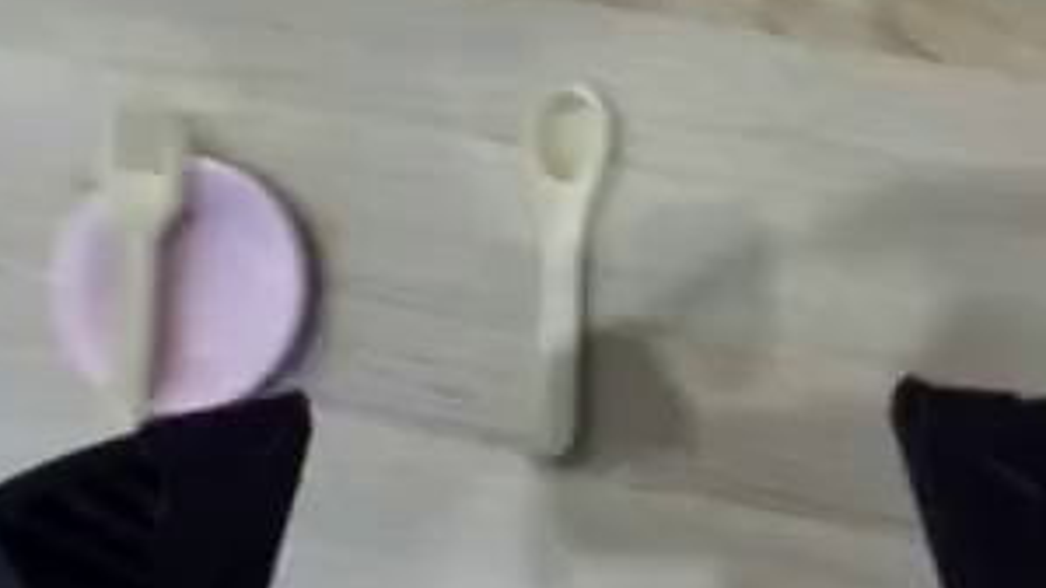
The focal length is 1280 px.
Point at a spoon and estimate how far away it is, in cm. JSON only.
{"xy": [564, 257], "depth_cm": 37.8}
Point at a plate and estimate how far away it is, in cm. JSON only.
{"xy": [183, 281], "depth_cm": 39.5}
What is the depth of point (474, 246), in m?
0.387
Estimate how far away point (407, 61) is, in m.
0.390
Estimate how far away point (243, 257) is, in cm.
39.1
